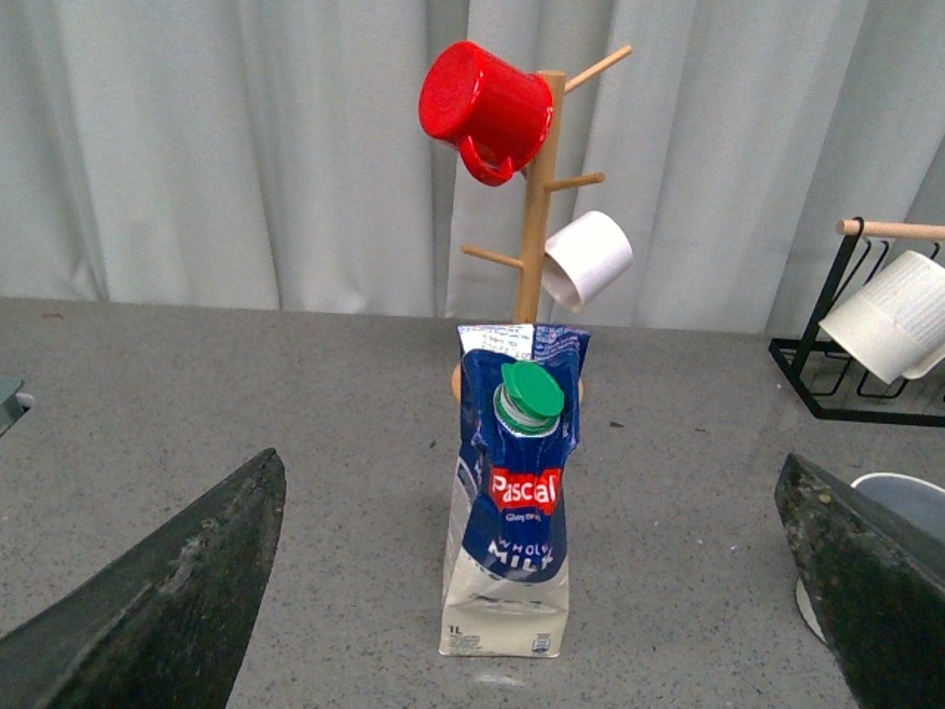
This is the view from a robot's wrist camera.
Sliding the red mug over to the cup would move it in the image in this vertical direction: down.
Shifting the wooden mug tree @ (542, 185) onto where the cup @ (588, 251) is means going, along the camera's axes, 0.044 m to the right, 0.045 m down and 0.040 m forward.
